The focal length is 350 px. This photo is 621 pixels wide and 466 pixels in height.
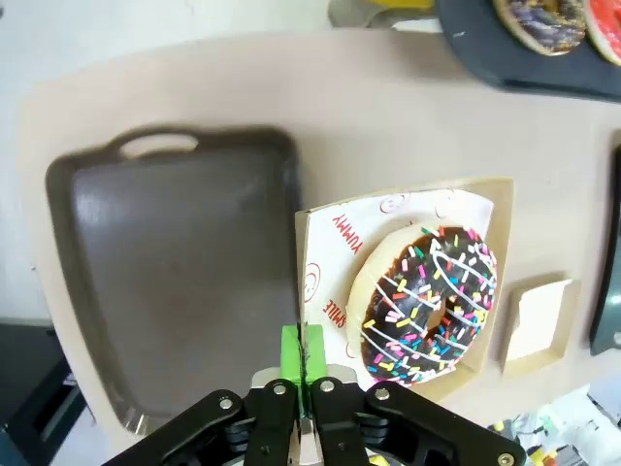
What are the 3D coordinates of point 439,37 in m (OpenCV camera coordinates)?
(0.145, -0.224, 0.331)

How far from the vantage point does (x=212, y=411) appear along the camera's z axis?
8.9 centimetres

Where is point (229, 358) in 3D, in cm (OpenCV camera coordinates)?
(-9.8, 14.7, 40.2)

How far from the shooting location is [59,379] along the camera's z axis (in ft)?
3.17

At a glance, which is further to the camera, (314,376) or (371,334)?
(371,334)

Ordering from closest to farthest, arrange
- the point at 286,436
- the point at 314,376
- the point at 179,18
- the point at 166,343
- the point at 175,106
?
the point at 286,436, the point at 314,376, the point at 175,106, the point at 166,343, the point at 179,18

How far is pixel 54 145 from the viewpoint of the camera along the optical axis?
32.2 cm

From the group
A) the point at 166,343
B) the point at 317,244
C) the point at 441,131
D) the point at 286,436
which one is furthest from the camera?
the point at 166,343

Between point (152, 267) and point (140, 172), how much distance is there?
0.11m

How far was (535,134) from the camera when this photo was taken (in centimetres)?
36.6

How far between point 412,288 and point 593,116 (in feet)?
1.53

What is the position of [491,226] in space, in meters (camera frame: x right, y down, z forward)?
(0.102, -0.006, 0.180)

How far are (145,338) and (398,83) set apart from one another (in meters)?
0.42

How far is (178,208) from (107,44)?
3.647 ft

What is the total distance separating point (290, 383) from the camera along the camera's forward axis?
0.341ft

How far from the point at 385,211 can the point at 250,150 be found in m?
0.23

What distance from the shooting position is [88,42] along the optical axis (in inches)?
38.69

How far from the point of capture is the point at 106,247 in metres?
0.36

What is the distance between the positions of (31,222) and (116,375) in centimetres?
22.9

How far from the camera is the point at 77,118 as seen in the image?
31.8 centimetres

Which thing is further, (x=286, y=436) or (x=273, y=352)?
(x=273, y=352)

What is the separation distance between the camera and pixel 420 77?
0.34m

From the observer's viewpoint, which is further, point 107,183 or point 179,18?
point 179,18
